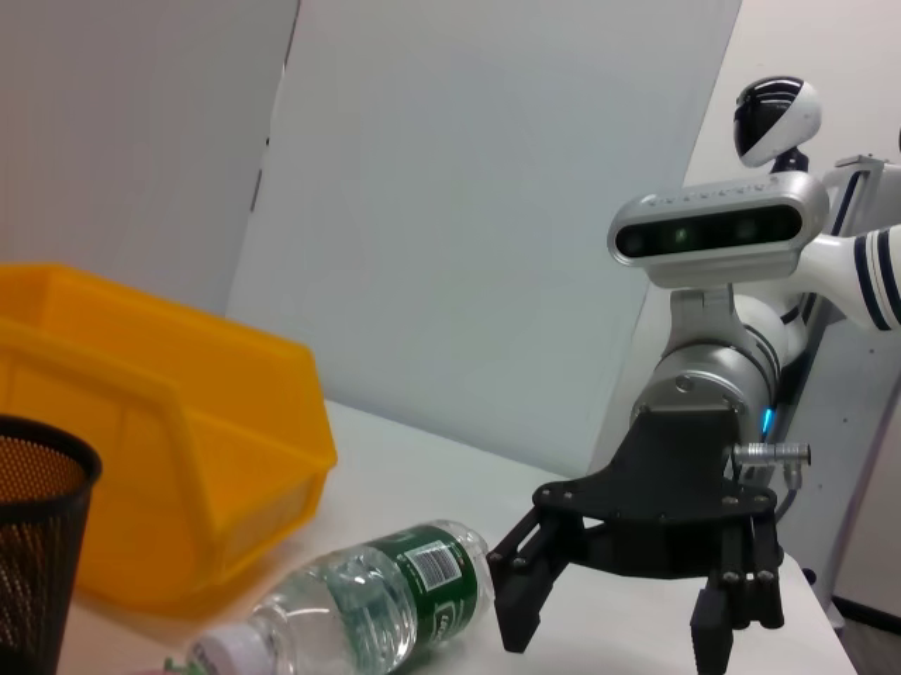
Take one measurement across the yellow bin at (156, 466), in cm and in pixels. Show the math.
True size ≈ 18.1 cm
Edge pixels: (89, 598), (186, 307)
Apparent size = √((186 - 89)² + (598 - 307)²) = 307 px
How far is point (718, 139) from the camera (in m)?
2.375
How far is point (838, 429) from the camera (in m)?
1.880
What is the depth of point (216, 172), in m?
0.790
